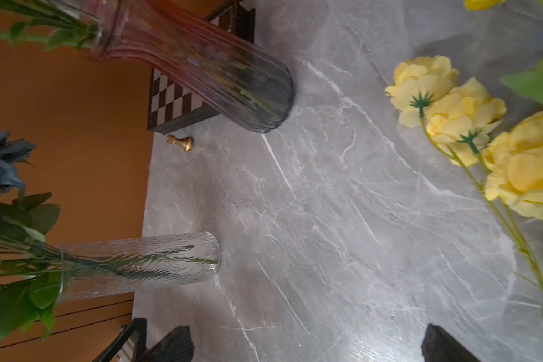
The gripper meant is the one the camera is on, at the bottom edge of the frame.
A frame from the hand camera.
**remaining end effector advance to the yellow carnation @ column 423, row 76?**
173 mm along the approach axis.

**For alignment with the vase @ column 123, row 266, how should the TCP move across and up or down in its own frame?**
You'd move 253 mm left and 131 mm down.

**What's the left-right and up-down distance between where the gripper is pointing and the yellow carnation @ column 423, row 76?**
Shift 100 mm right and 86 mm up.

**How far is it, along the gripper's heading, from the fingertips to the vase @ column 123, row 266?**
Close to 192 mm.

